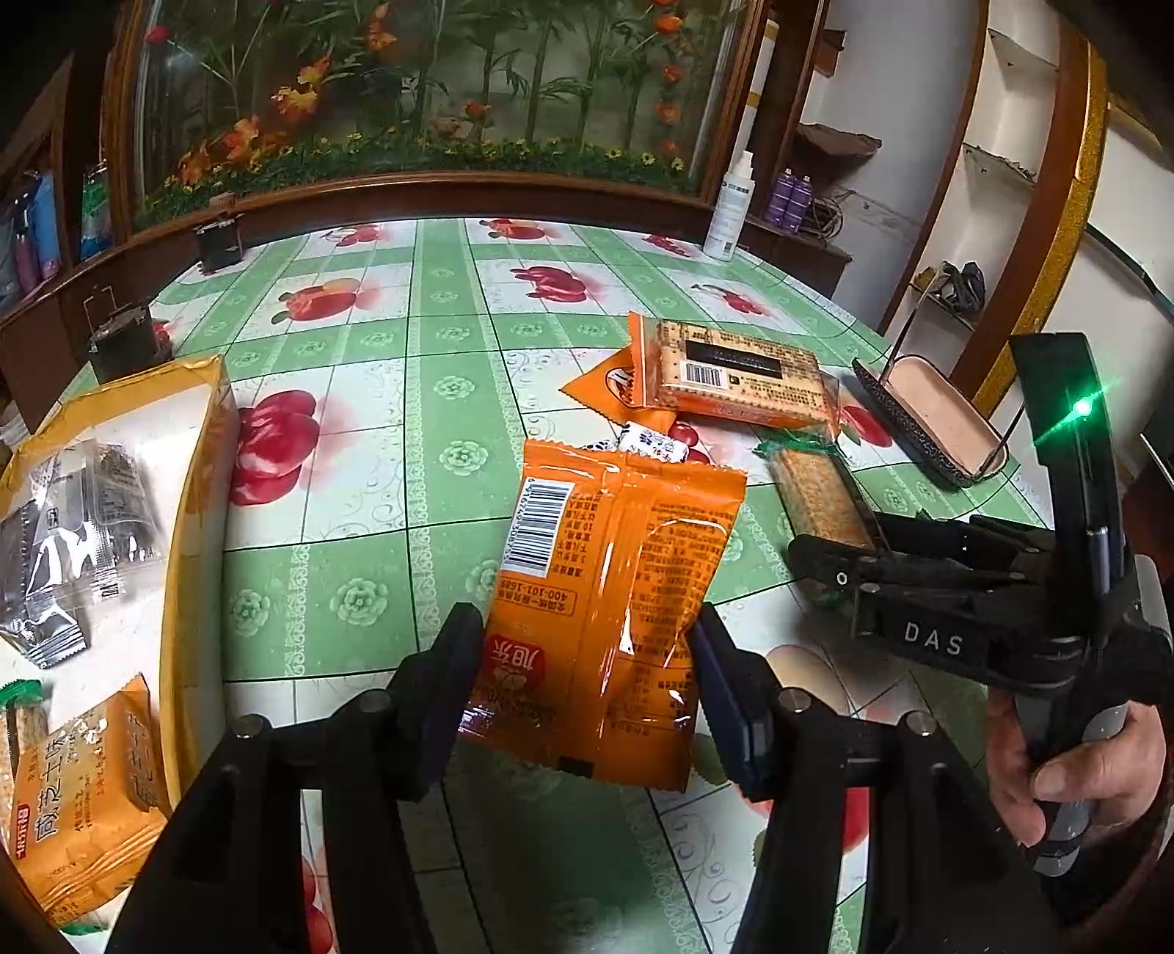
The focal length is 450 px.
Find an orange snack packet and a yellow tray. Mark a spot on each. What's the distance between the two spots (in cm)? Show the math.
Orange snack packet: at (610, 586), depth: about 11.2 cm
Yellow tray: at (202, 440), depth: about 12.8 cm
Difference across the image: about 16.0 cm
Depth difference = 12.8 - 11.2 = 1.6 cm
Distance = sqrt(difference across the image^2 + depth difference^2) = sqrt(16.0^2 + 1.6^2) = 16.1 cm
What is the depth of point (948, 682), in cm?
15.7
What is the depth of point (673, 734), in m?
0.098
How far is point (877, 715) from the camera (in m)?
0.144
